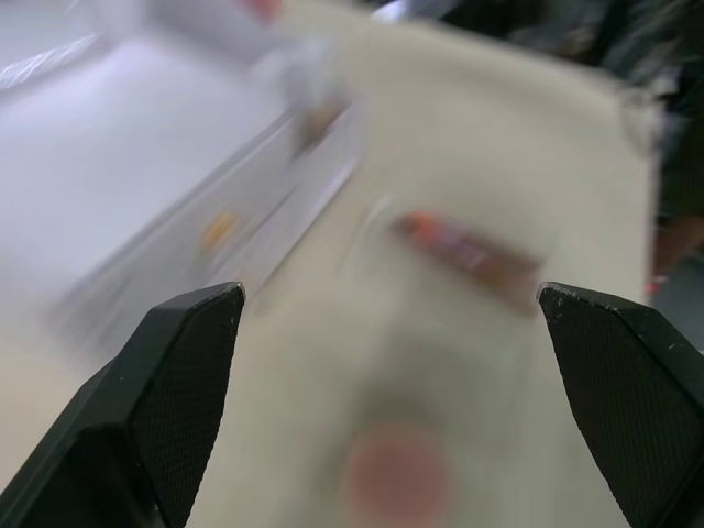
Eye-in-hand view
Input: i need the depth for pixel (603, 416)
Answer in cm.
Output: Roughly 7.6 cm
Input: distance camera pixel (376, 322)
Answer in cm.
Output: Roughly 29.7 cm
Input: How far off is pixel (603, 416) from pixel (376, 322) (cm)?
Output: Roughly 22.3 cm
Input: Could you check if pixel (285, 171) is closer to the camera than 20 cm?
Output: No
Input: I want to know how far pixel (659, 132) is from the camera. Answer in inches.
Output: Roughly 19.8 in
